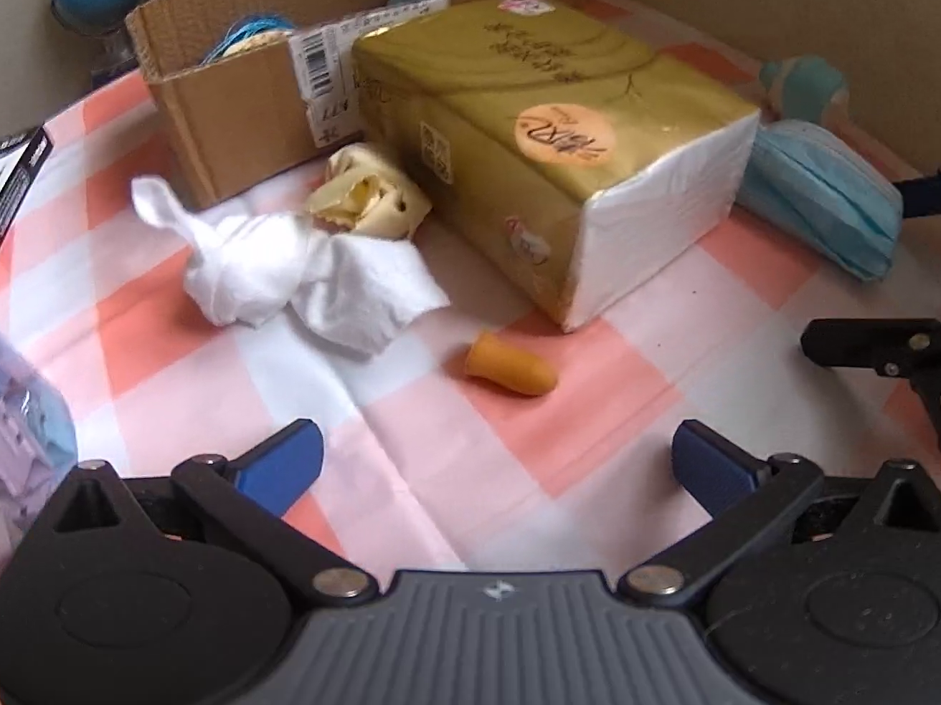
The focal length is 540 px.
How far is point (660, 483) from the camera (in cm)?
14.5
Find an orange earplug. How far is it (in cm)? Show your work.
Position in the image: (513, 365)
Endpoints: (469, 350), (556, 381)
Size in pixels = √((556 - 469)² + (381 - 350)²) = 92 px
Actual size ≈ 2.8 cm
Distance from the camera = focal length · actual size / size in pixels = 540 · 2.8 / 92 = 16.4 cm
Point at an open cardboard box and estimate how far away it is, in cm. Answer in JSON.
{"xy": [245, 104], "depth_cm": 19.0}
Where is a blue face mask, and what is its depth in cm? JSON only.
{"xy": [819, 190], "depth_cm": 18.8}
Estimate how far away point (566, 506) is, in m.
0.141
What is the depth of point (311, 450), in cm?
13.4
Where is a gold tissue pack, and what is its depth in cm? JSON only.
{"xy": [548, 133], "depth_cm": 14.7}
